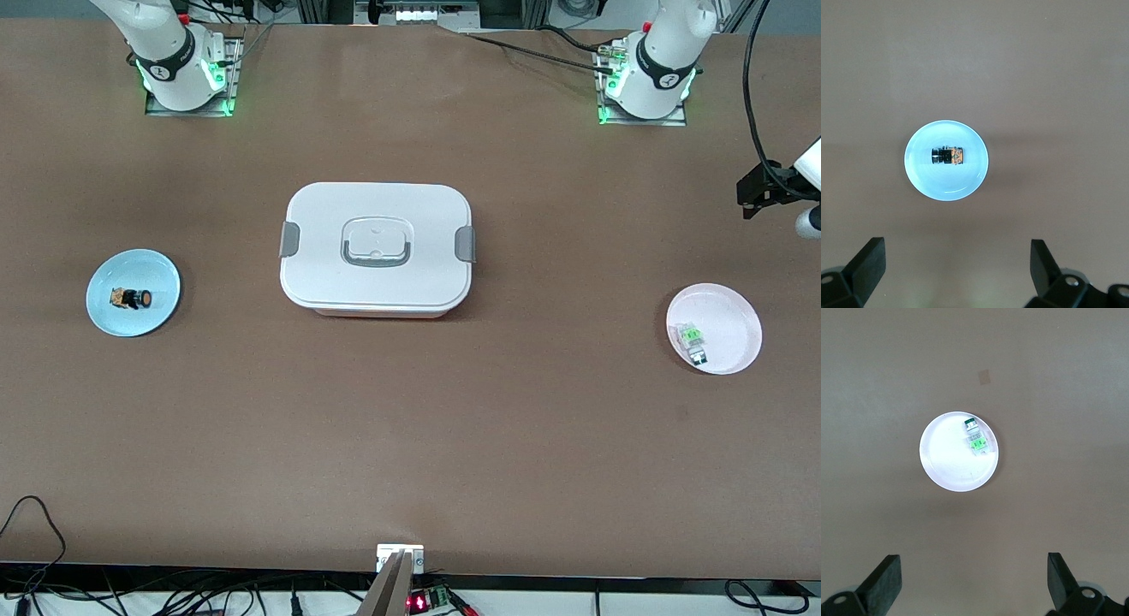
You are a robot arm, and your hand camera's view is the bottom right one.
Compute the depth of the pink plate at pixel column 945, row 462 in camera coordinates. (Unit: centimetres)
59.8
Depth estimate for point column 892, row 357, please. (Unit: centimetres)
58.2
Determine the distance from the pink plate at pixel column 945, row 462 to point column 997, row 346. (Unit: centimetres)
28.4
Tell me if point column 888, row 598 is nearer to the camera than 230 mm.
Yes
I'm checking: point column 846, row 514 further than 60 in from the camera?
No
